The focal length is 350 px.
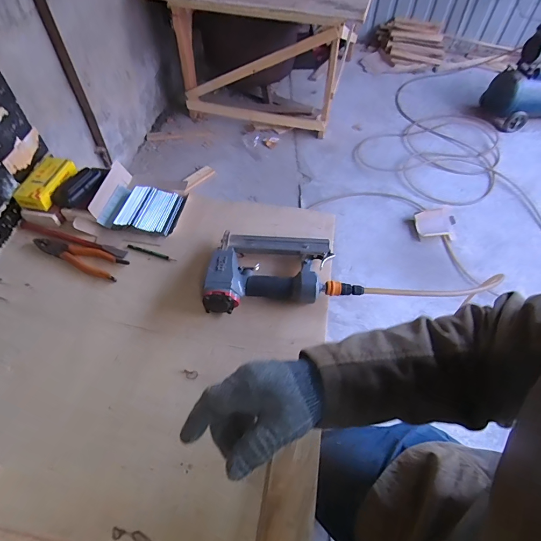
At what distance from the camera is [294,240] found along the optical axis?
679 mm

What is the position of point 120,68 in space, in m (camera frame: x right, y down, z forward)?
(-0.638, -0.862, 1.492)

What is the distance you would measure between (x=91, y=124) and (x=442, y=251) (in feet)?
4.84

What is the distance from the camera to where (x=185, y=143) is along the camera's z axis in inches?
68.77

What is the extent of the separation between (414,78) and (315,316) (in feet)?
6.77

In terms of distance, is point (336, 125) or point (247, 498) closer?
point (247, 498)

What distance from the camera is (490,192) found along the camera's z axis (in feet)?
5.33

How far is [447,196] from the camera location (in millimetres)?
1626

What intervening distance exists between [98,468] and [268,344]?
0.29 m

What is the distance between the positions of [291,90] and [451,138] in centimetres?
92.1

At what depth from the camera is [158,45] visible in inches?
66.02

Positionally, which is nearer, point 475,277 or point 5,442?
point 5,442

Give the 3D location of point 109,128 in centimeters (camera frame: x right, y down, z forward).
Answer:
(-68.5, -60.4, 149.5)

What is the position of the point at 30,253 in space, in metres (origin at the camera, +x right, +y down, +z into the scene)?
(-0.457, -0.033, 0.667)

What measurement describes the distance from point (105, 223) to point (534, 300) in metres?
0.70

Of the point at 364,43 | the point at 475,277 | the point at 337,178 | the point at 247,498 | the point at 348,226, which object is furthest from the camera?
the point at 364,43

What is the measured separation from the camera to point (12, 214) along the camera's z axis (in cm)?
68.8

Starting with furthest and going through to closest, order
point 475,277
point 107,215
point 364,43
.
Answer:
point 364,43, point 475,277, point 107,215

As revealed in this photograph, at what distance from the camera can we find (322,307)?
618 millimetres

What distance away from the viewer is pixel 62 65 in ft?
3.94

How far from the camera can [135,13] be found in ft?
4.94

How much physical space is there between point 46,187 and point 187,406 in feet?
1.69

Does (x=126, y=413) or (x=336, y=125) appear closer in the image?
(x=126, y=413)
